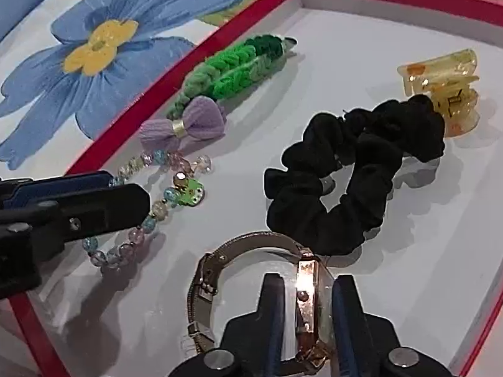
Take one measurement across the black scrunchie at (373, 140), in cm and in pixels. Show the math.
True size ≈ 7.9 cm
Edges: (289, 235), (413, 96)
Size in the image = √((413 − 289)² + (235 − 96)²) = 186 px
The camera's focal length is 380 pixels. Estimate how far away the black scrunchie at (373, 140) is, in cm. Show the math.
Depth = focal length × true size ÷ size in the image = 380 × 7.9 ÷ 186 = 16.1 cm
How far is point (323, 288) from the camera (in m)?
0.130
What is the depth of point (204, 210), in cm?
18.5
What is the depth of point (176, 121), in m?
0.201
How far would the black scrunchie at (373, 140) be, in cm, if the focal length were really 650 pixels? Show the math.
Depth = focal length × true size ÷ size in the image = 650 × 7.9 ÷ 186 = 27.6 cm
